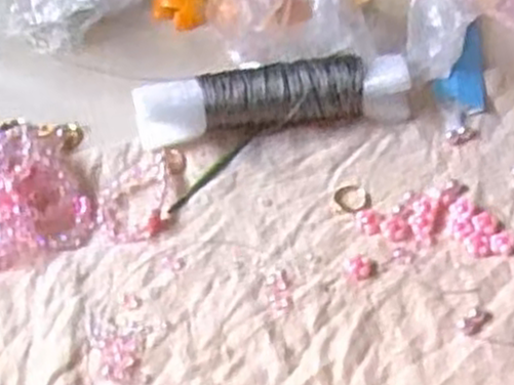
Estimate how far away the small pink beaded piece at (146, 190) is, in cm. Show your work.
Endpoints: (143, 154), (142, 241)
Actual span ≈ 5.7 cm
Span in the image = √((143 - 142)² + (241 - 154)²) = 87 px
Focal length ≈ 780 px
Depth = focal length · actual span / span in the image = 780 · 5.7 / 87 = 51.1 cm
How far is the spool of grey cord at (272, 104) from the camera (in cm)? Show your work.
Endpoints: (135, 114), (412, 82)
Actual span ≈ 18.5 cm
Span in the image = √((412 - 135)² + (114 - 82)²) = 279 px
Depth = focal length · actual span / span in the image = 780 · 18.5 / 279 = 51.7 cm
